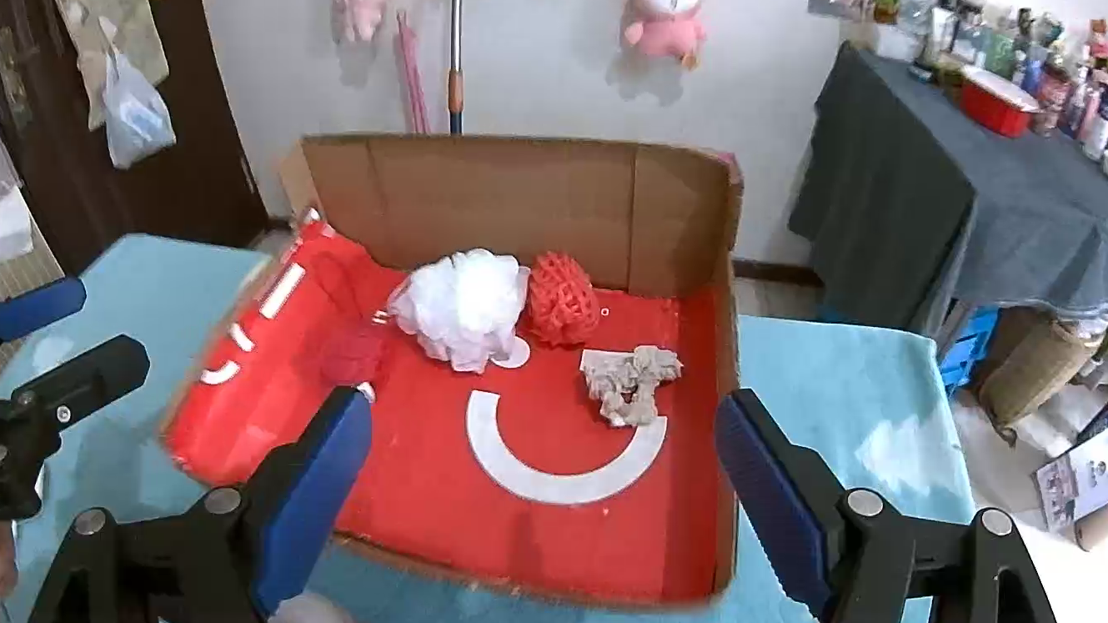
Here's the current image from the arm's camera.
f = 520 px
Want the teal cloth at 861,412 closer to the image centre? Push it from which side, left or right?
right
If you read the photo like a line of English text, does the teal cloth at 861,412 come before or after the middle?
after
